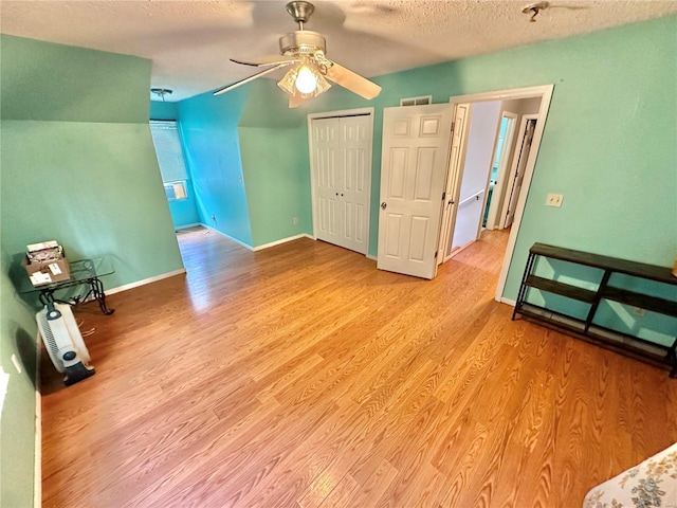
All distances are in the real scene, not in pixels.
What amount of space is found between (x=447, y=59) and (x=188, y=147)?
4443mm

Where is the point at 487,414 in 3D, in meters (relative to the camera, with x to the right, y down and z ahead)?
(0.91, 0.98, 1.63)

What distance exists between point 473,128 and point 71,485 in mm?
4496

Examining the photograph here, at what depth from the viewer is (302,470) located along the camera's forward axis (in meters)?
1.37

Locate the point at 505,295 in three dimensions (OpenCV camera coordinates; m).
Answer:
(1.68, 0.42, 2.70)

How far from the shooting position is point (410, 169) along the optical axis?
2.91 metres

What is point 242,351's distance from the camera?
2.14 meters

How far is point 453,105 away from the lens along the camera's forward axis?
2521 mm

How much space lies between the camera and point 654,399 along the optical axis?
1695 mm

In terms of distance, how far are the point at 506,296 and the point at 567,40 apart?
2103 mm

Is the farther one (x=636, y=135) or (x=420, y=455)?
(x=636, y=135)

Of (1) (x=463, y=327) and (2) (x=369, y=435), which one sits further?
(1) (x=463, y=327)

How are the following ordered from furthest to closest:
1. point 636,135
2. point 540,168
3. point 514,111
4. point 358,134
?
point 514,111 → point 358,134 → point 540,168 → point 636,135

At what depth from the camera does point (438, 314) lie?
255cm

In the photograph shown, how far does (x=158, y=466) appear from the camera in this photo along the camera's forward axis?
4.58 ft

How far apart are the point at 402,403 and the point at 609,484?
0.93m

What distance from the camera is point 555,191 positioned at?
2.19 m

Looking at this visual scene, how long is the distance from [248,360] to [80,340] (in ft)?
3.93

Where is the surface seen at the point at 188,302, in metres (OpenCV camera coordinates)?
(-1.58, 0.51, 2.83)

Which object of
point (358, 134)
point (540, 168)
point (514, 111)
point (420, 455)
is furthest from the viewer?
point (514, 111)

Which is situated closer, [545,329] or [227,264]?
[545,329]

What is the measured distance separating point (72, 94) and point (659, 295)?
4817 mm

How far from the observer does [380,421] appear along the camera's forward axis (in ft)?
5.26
